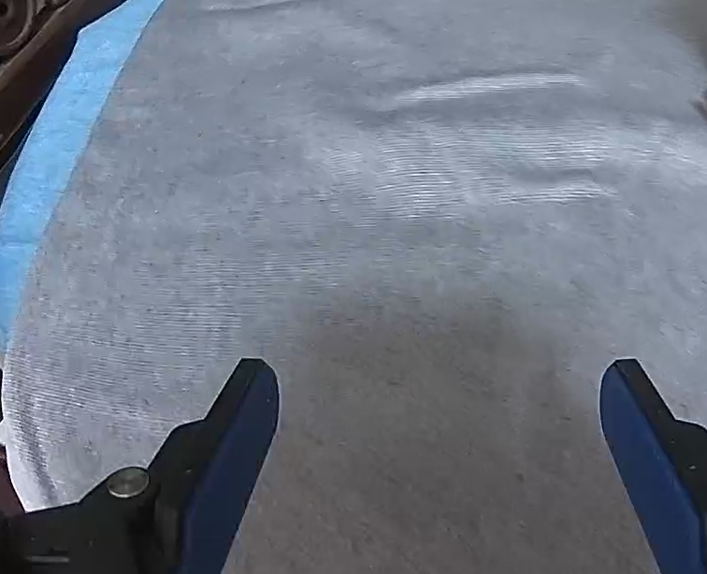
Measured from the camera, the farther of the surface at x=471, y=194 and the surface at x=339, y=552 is the surface at x=471, y=194.
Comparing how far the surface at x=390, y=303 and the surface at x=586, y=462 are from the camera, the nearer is the surface at x=586, y=462.
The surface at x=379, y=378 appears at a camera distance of 17.6 centimeters.
